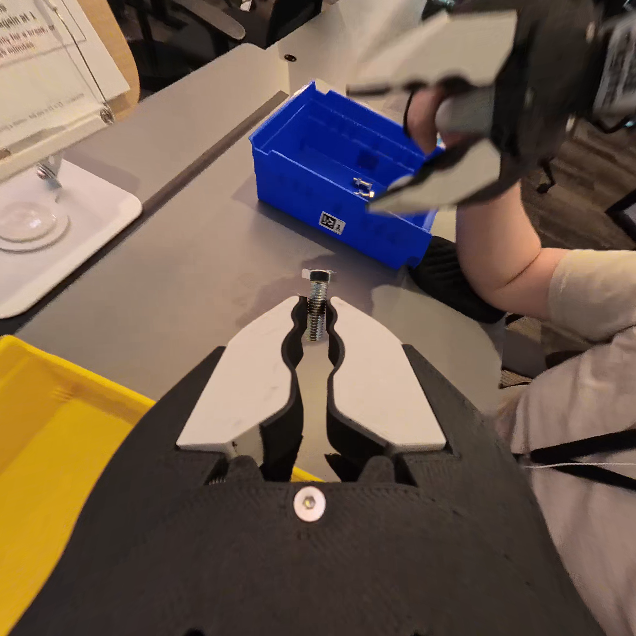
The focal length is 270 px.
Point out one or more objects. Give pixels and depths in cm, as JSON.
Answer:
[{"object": "blue bin", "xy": [309, 185], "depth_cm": 37.9}, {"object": "steel hex bolt", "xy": [316, 302], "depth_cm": 13.6}, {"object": "grey table", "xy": [172, 275], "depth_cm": 35.9}, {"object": "yellow bin", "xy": [51, 447], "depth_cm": 25.6}]

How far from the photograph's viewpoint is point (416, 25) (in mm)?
1034

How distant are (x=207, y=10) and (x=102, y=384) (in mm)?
1191

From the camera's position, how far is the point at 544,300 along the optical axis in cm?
38.0

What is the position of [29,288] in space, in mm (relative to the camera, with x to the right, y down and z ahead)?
(-332, -34, 307)

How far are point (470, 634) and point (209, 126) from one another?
25.63 inches

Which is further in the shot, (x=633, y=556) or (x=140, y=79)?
(x=140, y=79)

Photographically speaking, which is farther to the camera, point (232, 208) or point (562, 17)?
point (232, 208)

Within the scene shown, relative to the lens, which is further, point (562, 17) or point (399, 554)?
point (562, 17)

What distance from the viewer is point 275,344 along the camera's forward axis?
0.095 m

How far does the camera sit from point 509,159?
0.174 meters

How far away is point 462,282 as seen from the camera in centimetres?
45.3

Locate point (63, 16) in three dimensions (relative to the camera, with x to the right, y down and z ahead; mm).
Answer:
(-218, -258, 228)

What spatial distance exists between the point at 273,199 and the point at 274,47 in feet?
2.040

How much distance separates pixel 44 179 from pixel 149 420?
1.613 ft

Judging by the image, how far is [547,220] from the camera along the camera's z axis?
1892mm

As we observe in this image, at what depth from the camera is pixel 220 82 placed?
558 millimetres

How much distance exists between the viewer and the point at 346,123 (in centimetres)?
47.7
